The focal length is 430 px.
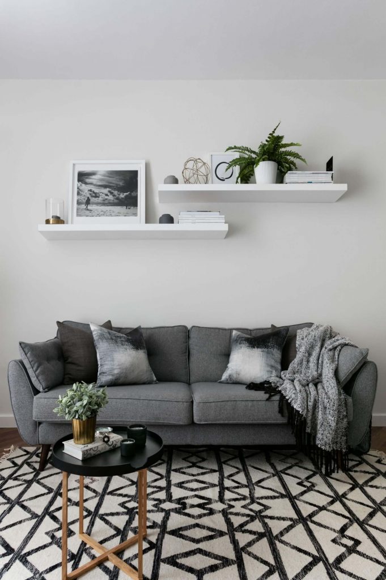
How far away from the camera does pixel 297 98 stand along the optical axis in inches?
146

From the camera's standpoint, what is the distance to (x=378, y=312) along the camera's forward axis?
12.1 feet

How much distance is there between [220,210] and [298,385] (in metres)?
1.66

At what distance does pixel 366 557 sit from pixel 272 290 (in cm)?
219

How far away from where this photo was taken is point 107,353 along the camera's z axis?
3004mm

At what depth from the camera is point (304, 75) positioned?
11.8 ft

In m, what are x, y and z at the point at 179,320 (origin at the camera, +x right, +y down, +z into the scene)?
(-0.12, 0.26, 3.66)

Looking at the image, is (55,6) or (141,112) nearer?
(55,6)

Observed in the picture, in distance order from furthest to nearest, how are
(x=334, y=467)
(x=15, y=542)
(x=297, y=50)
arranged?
1. (x=297, y=50)
2. (x=334, y=467)
3. (x=15, y=542)

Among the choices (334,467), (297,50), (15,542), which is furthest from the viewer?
(297,50)

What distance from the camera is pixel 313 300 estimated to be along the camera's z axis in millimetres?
3666

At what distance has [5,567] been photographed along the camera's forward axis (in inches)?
66.3

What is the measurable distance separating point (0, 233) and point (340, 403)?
9.77 feet

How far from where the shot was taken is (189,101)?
3.69 m

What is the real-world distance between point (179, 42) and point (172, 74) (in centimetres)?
49

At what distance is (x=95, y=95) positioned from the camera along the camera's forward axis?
3.69 m

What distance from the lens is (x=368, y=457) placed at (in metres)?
2.89

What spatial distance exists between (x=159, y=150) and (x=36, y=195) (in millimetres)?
1119

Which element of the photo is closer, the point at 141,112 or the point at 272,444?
the point at 272,444

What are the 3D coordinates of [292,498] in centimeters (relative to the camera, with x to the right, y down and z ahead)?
(53, 112, 228)

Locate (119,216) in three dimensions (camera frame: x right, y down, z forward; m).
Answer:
(-0.62, -0.62, 3.61)

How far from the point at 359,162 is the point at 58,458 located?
130 inches
